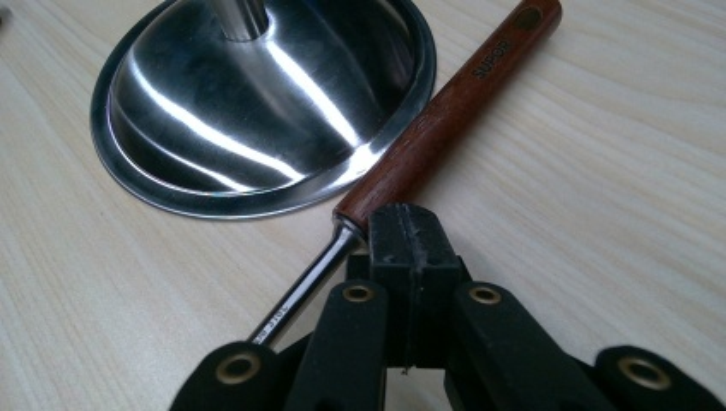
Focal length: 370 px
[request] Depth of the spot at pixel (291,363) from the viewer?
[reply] 6.1 cm
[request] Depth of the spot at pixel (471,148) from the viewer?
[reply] 13.7 cm
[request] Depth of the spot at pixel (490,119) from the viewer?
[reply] 14.3 cm
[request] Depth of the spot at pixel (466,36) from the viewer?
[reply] 16.3 cm
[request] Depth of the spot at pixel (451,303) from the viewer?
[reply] 7.1 cm
